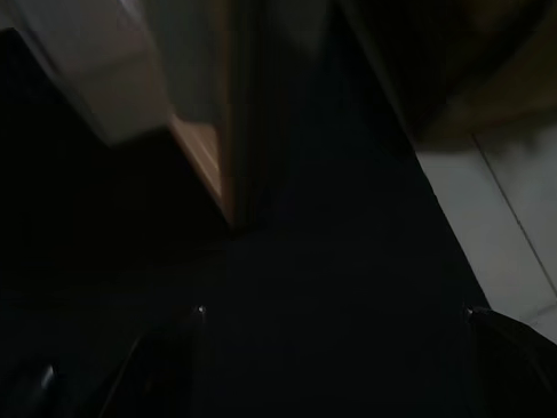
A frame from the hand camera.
Which of the point at 460,251 and the point at 37,399 is at the greater distance from the camera? Answer in JSON. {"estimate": "point at 460,251"}
Give me the range from the camera to the point at 469,257. Report lengths in cm. Round it. Answer in JSON. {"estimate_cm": 73}
the depth at the point at 525,276 (cm)? Round it. Answer in JSON. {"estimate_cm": 74}
How far does the camera sit from the point at 496,248 (cm)? Round it. Answer in JSON. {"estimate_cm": 75}
Where along the depth axis is the point at 405,141, counting from the camera (cm)? Round it. Answer in JSON. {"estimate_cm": 78}
Depth of the point at 436,207 from the viewer (cm)? Round it. Answer in JSON. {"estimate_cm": 75}
Quick check: how far is the point at 496,248 from the point at 37,399 (cm)? Round it. Answer in JSON. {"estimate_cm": 70}
